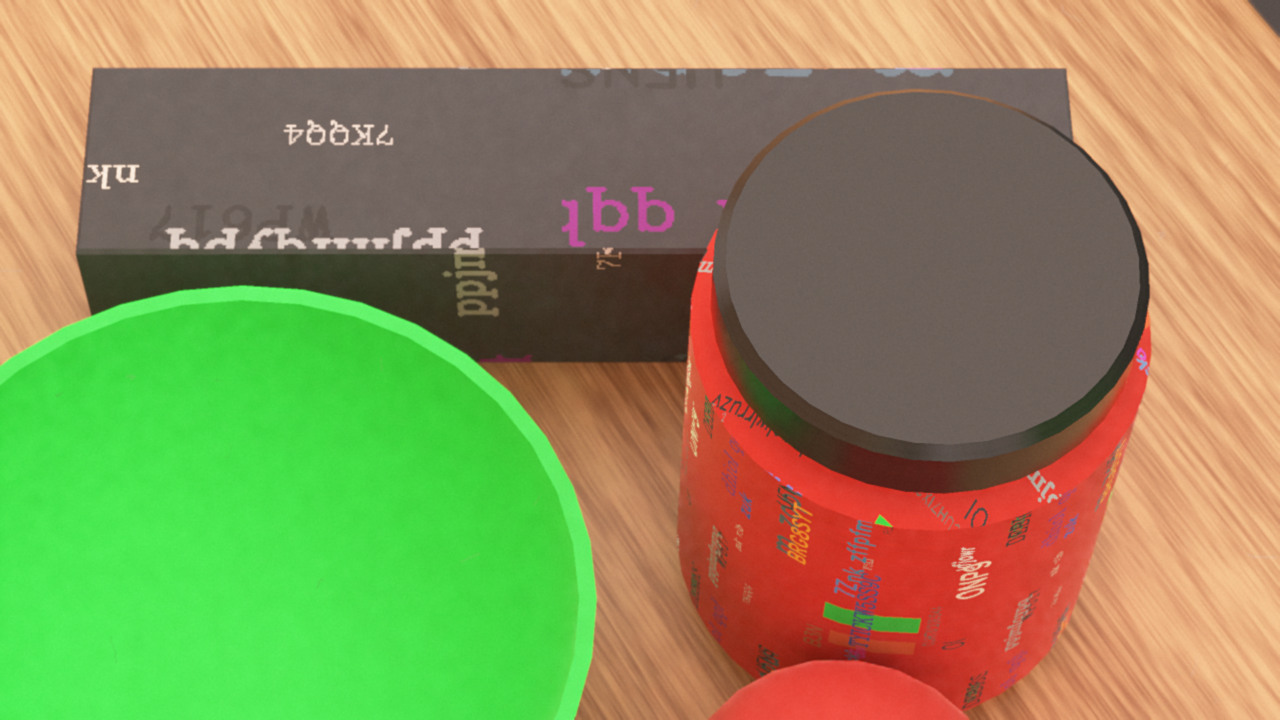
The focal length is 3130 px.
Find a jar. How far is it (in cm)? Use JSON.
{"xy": [909, 391], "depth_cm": 50.1}
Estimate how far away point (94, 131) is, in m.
0.598
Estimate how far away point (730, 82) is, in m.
0.607
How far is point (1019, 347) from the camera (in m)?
0.506
